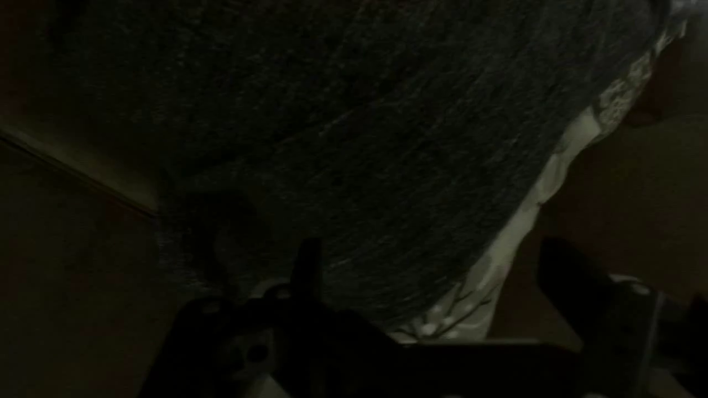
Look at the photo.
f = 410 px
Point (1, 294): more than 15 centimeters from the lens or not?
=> yes
